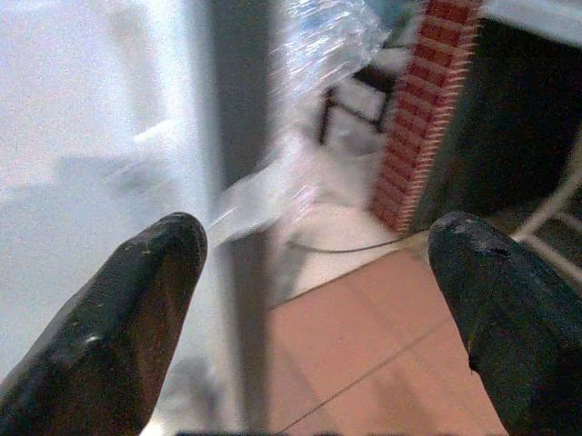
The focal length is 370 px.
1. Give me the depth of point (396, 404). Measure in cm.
82.4
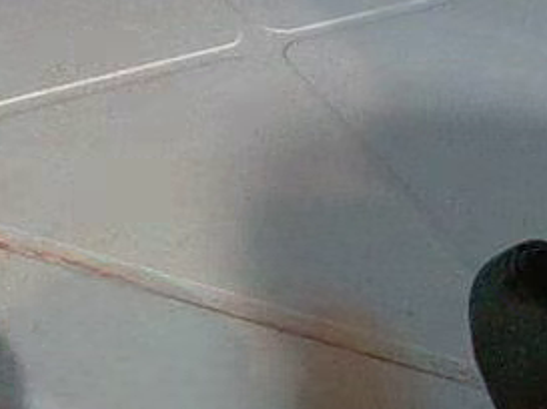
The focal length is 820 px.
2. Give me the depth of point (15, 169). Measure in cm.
16.2
